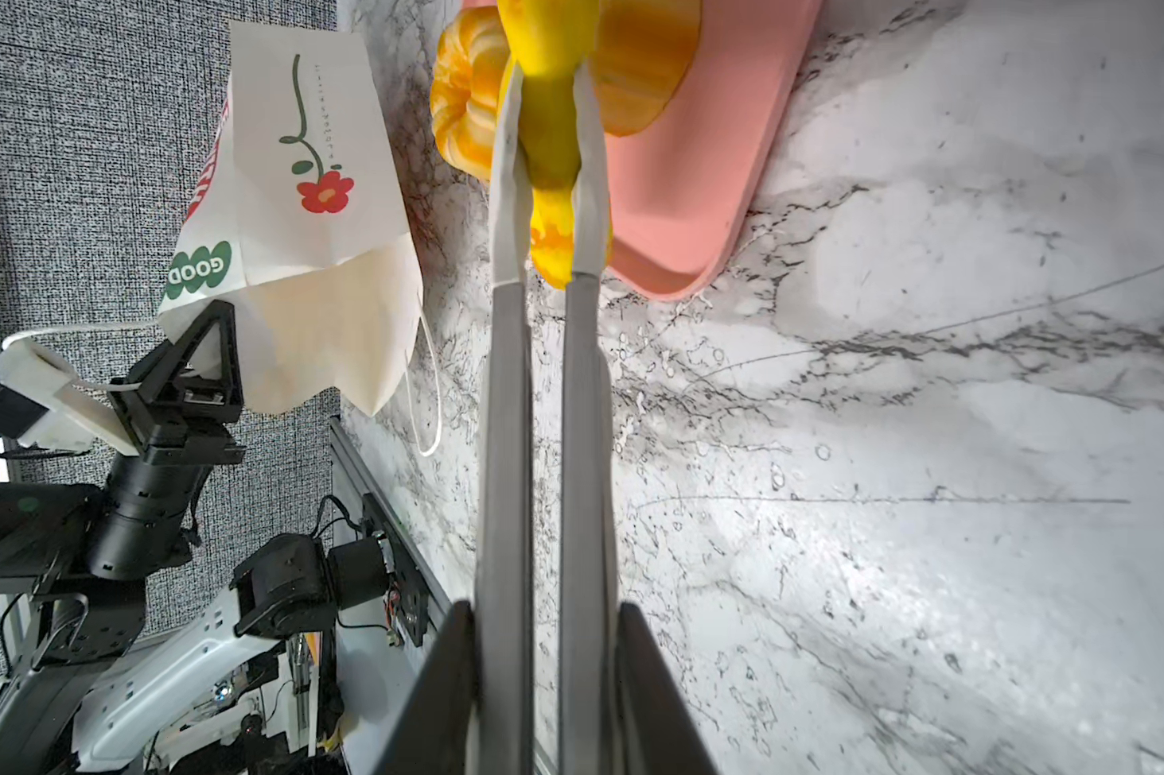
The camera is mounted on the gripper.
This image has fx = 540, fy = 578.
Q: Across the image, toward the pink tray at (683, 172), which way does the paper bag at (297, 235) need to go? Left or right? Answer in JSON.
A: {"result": "right"}
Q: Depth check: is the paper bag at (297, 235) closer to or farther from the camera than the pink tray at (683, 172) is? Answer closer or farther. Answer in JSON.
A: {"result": "farther"}
